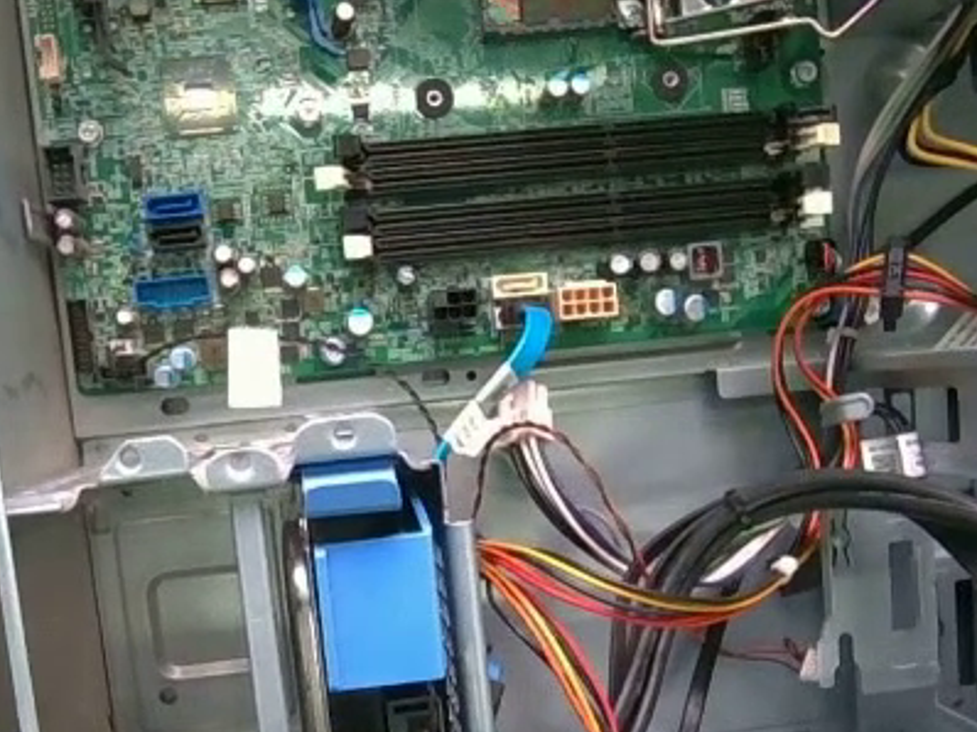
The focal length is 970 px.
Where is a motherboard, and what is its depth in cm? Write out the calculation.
Position in the image: (357, 124)
Edges: (39, 143), (820, 92)
Size in pixels = √((820 − 39)² + (143 − 92)²) = 783 px
Actual size ≈ 25.4 cm
Distance = focal length × actual size / size in pixels = 970 × 25.4 / 783 = 31.5 cm
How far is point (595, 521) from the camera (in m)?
0.304
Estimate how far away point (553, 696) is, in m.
0.341
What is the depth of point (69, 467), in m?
0.302
